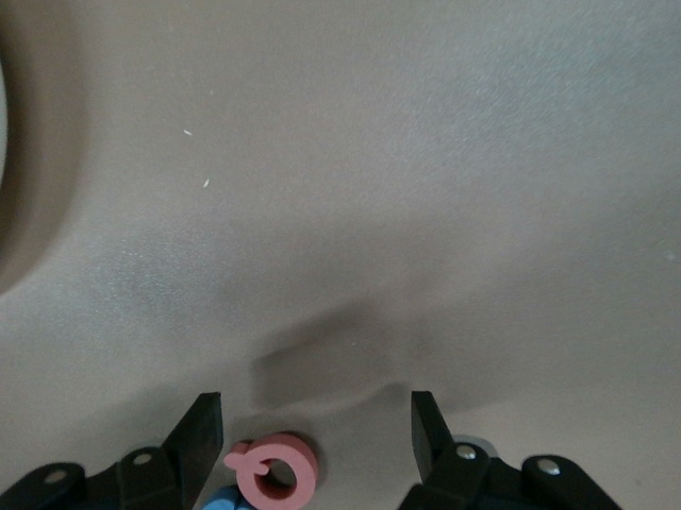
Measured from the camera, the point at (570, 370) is 158 mm away.
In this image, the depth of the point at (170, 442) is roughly 118 mm.
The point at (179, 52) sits 152 mm from the camera.
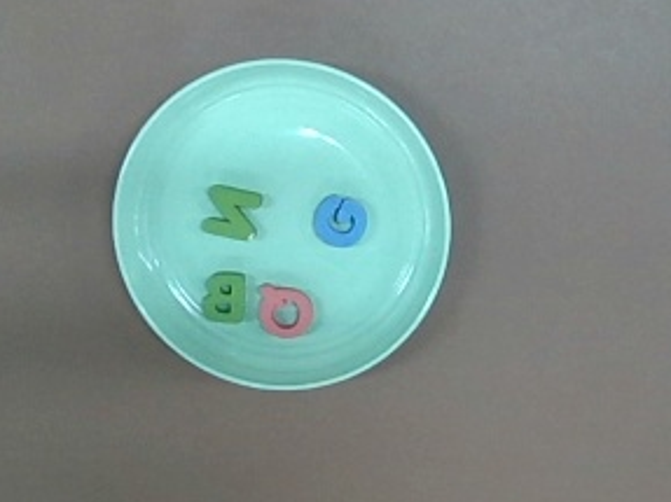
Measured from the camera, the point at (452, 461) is 588 mm away.
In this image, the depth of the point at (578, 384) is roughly 573 mm.
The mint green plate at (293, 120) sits 546 mm from the camera.
